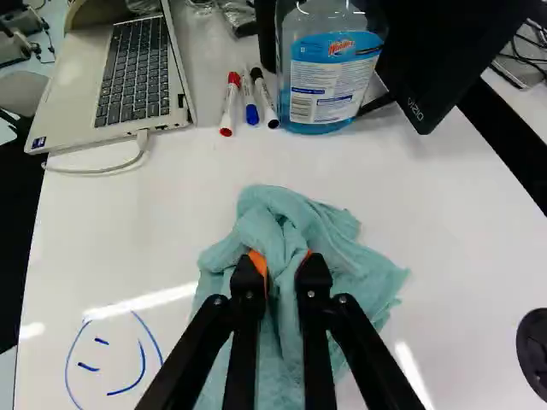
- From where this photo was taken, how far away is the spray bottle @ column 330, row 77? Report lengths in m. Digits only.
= 0.212
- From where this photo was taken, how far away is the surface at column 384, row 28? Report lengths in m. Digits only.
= 0.193
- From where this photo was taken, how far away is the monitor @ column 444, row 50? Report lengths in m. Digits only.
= 0.183
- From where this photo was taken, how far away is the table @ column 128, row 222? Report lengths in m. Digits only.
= 0.234
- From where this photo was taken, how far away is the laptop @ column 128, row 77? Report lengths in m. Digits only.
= 0.316
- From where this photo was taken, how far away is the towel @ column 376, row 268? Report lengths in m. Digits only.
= 0.197
